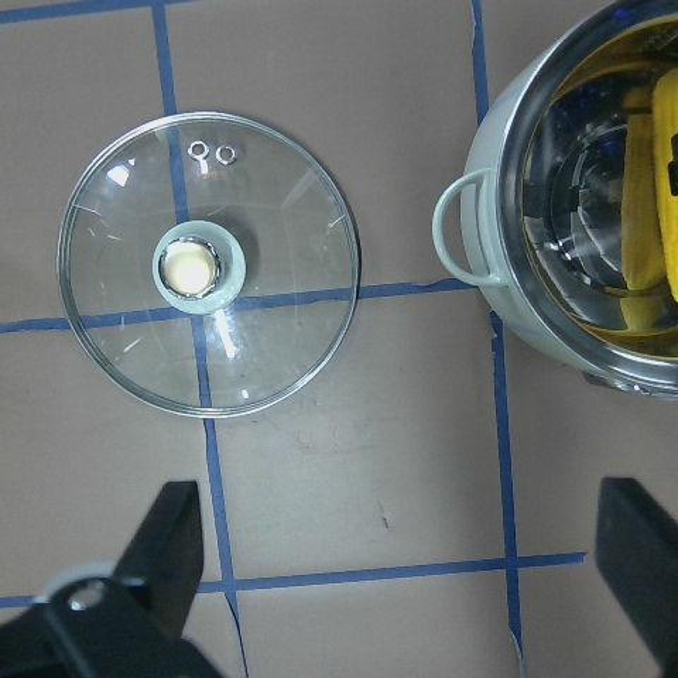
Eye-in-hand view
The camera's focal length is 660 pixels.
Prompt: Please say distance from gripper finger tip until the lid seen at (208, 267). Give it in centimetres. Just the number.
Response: 32.8

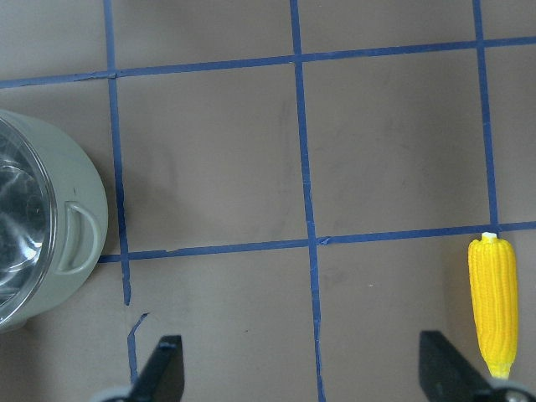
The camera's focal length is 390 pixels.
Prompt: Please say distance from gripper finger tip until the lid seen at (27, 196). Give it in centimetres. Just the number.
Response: 40.9

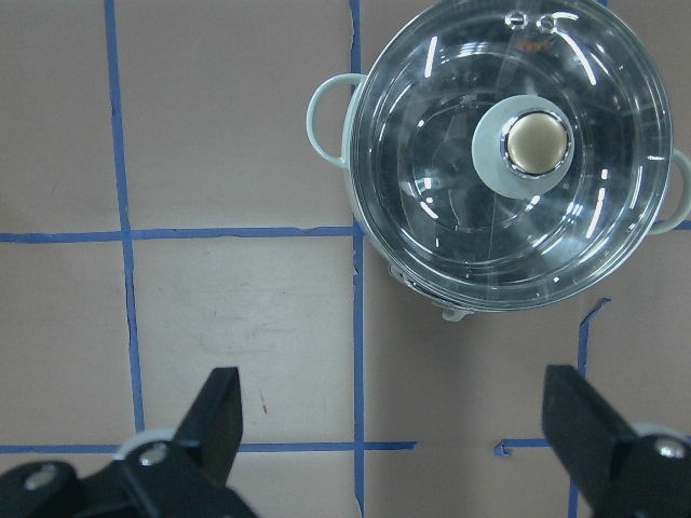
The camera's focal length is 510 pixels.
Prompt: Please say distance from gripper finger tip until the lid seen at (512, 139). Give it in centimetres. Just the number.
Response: 21.2

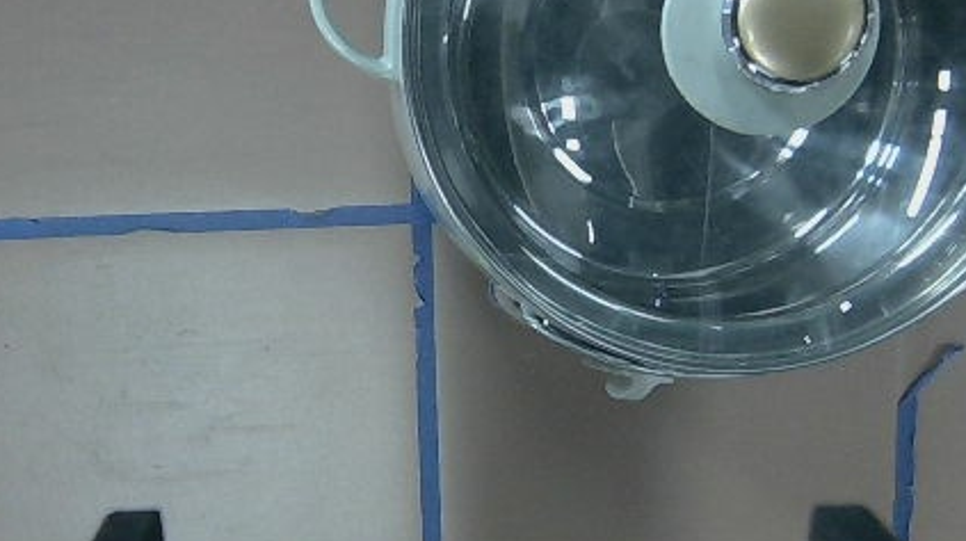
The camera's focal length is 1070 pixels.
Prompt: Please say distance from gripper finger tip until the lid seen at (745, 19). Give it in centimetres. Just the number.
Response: 21.2

